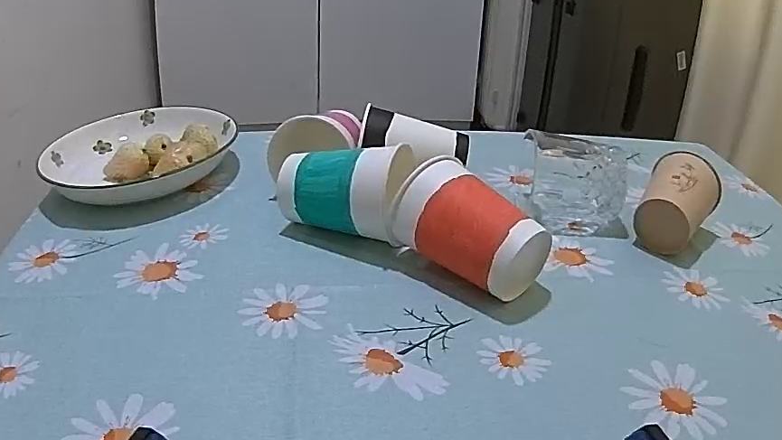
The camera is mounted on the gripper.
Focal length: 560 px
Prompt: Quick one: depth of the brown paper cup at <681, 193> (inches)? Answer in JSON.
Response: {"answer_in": 16}

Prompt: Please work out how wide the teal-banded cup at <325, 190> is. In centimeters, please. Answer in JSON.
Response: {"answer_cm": 6}

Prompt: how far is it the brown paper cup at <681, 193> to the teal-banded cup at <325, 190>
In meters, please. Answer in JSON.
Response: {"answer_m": 0.28}

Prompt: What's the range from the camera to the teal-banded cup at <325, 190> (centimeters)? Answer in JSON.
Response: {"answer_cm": 39}

